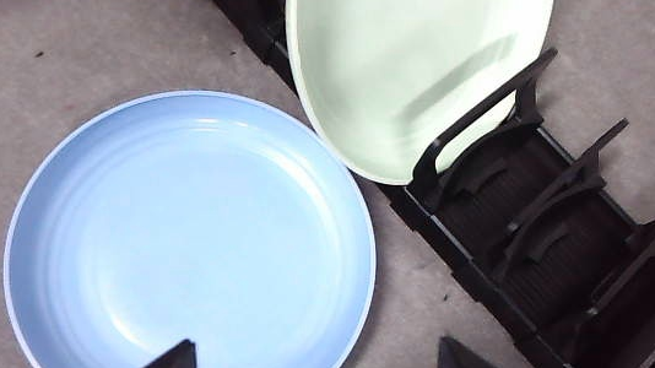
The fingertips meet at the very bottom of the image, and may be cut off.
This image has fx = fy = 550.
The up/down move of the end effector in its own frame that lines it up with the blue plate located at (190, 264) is 7 cm down.
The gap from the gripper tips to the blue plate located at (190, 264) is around 21 cm.
